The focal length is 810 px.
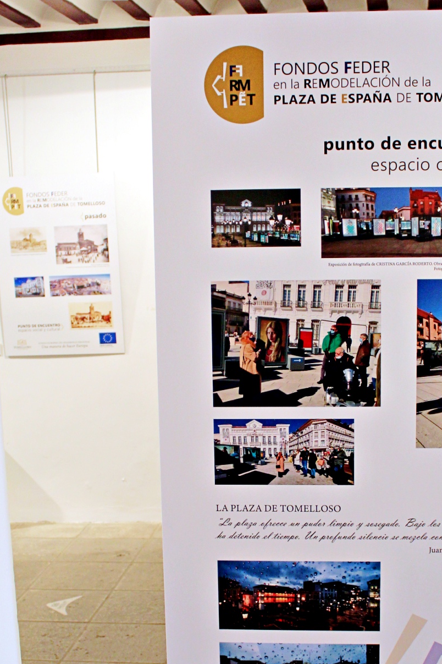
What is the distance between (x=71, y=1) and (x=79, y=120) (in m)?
0.81

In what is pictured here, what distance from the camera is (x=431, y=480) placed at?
195 cm

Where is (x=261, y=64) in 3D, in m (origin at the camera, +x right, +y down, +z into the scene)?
(0.10, -0.62, 1.95)

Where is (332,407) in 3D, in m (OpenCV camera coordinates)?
(0.27, 0.18, 1.94)

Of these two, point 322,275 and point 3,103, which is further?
point 3,103

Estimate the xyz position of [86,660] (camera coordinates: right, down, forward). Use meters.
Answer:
(-0.66, 1.61, 3.89)

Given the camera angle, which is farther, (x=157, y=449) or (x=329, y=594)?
(x=157, y=449)

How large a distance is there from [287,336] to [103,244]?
159 inches

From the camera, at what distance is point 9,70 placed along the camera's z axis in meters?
5.89

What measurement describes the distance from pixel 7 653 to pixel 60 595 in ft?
8.60

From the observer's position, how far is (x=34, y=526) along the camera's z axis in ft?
19.8

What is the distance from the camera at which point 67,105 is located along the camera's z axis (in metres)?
5.84

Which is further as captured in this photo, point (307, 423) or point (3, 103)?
point (3, 103)

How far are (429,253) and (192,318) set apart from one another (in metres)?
0.58

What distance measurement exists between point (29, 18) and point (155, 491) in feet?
10.8

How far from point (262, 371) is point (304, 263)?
275 millimetres

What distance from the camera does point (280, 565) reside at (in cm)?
201

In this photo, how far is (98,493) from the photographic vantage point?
6.00 metres

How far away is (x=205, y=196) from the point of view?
197 centimetres

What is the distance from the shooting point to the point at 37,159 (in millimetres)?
5908

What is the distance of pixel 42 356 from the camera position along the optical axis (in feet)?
19.6
